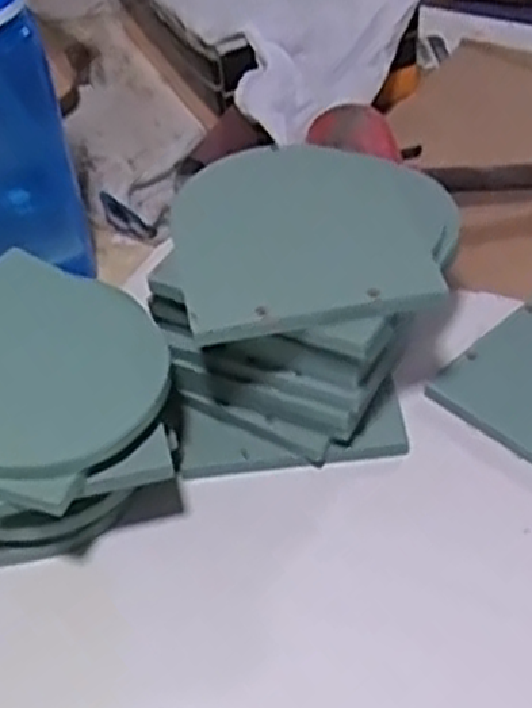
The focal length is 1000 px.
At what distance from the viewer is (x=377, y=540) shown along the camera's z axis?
0.59 m

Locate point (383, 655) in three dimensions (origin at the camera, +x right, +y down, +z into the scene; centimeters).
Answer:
(6.5, 16.5, 53.3)

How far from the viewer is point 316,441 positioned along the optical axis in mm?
624

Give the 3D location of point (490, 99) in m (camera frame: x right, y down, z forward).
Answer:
(0.221, -0.249, 1.012)

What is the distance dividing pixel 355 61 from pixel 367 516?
0.48 m

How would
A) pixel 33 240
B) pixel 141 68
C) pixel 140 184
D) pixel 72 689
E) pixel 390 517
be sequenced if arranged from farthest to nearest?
pixel 141 68, pixel 140 184, pixel 33 240, pixel 390 517, pixel 72 689

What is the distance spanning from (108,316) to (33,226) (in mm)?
141

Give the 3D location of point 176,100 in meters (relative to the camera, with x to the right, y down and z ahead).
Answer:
(-0.092, -0.258, 1.054)

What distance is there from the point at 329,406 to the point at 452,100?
1.685 ft

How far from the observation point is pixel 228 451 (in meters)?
0.64

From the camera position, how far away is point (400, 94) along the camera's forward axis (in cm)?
99.6

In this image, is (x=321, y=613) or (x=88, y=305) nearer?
(x=321, y=613)

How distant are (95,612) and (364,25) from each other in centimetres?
58.5

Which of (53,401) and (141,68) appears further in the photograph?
(141,68)

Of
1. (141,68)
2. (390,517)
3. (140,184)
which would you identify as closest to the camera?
(390,517)

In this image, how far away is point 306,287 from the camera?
0.58 m

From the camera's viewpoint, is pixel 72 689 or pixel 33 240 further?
pixel 33 240

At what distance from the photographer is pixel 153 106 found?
1.05 metres

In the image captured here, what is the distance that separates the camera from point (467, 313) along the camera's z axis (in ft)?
2.42

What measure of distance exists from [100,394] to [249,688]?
18.6 centimetres

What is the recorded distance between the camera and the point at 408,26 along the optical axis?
3.099 feet

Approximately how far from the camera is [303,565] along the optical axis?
0.58 m

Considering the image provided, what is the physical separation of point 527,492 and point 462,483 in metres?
0.04
